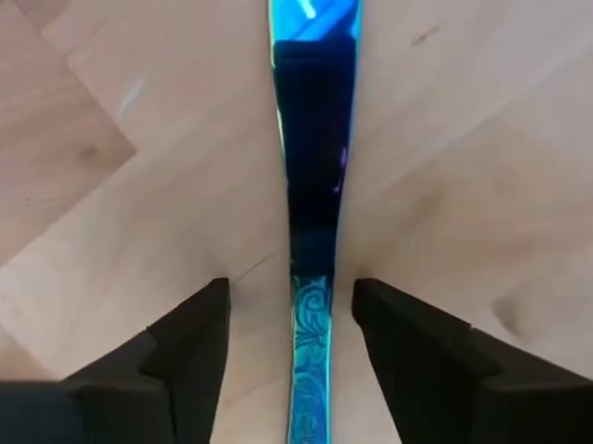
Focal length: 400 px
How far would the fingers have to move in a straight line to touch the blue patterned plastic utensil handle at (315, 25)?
Measured at the fingertips, my distance to the blue patterned plastic utensil handle at (315, 25) is 0.066 m.
